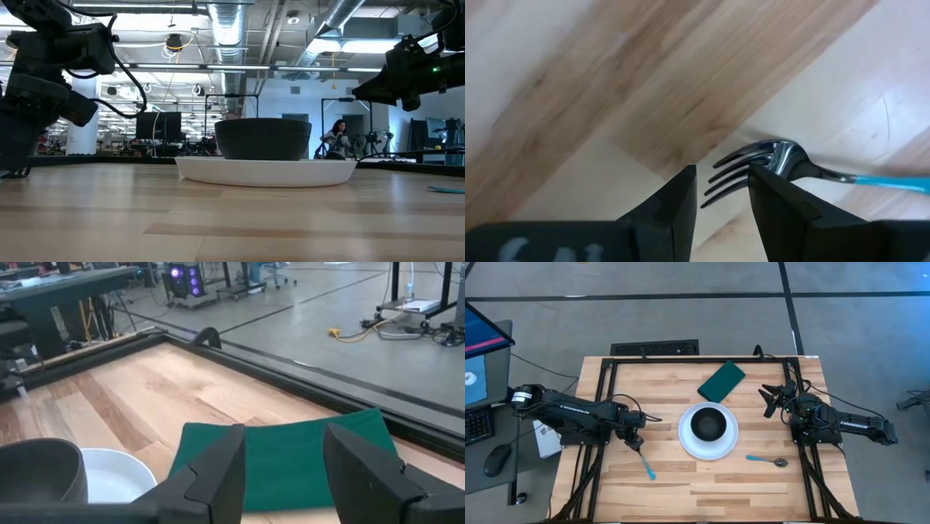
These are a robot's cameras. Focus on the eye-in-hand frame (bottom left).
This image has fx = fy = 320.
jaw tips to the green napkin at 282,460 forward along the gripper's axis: 184 mm
